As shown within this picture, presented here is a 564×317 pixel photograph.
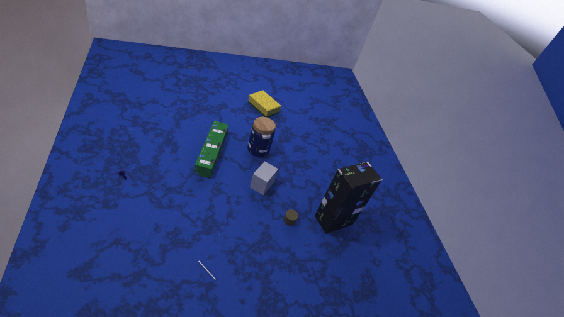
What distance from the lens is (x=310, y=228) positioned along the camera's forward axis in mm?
903

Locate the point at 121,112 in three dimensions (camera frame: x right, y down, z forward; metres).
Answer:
(-0.466, -0.132, 1.035)

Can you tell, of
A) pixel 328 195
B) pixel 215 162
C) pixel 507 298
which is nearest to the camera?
pixel 328 195

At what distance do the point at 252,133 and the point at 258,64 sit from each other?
1.638 ft

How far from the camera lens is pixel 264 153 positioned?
1027 mm

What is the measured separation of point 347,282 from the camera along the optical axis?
2.699 feet

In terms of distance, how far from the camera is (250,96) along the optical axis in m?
1.19

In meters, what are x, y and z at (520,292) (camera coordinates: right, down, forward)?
(1.388, 0.779, 2.080)

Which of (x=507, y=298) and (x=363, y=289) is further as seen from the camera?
(x=507, y=298)

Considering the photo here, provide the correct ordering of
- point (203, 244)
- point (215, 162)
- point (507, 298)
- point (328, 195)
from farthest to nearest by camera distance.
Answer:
point (507, 298) > point (215, 162) > point (328, 195) > point (203, 244)

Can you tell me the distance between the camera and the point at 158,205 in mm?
848

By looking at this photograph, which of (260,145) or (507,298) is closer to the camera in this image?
(260,145)

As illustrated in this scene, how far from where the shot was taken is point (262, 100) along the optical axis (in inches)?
46.47

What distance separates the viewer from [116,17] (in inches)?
48.27

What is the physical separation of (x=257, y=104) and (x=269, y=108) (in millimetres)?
43

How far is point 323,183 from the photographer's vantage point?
1.02m

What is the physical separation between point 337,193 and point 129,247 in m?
0.47

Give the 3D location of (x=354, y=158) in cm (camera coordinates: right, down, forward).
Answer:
(23.0, 0.1, 113.1)

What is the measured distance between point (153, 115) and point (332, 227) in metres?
0.61

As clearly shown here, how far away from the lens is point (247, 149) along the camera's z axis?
1.04m

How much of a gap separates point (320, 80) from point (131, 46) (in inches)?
27.97

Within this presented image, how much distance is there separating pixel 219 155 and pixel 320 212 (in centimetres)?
32.6
